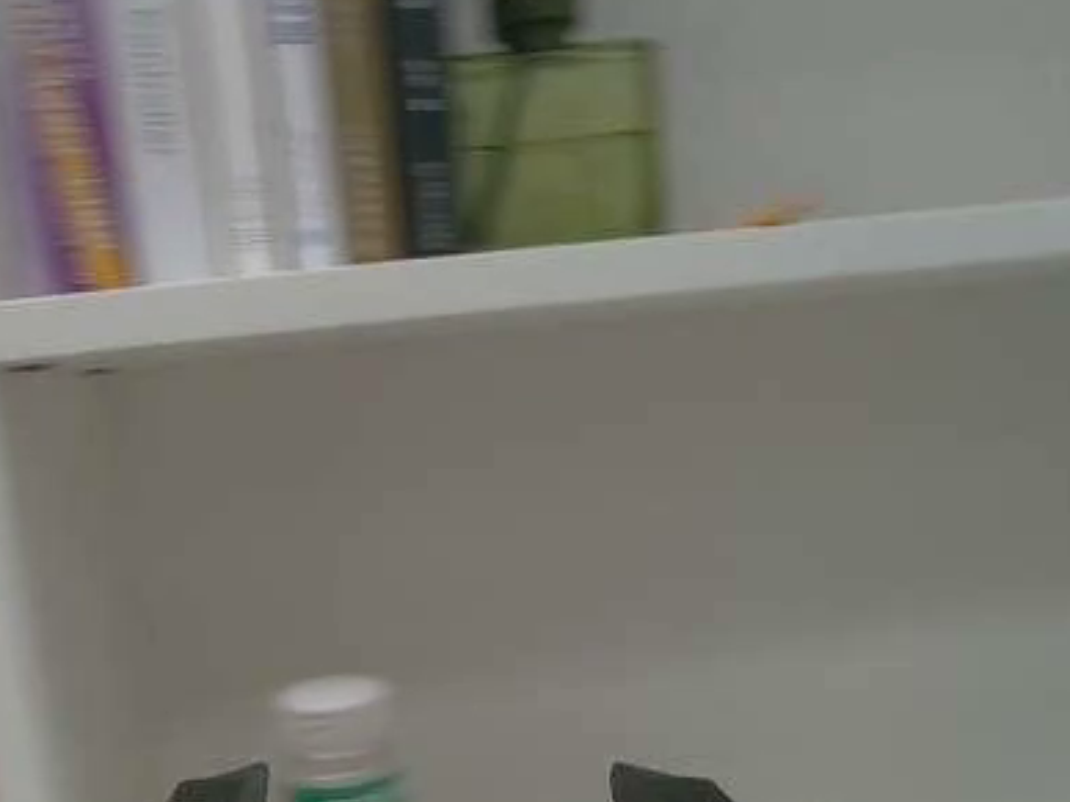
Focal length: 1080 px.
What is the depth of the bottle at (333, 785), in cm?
35.1
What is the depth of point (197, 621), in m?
0.544
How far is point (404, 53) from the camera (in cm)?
36.2
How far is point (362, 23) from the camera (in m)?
0.359
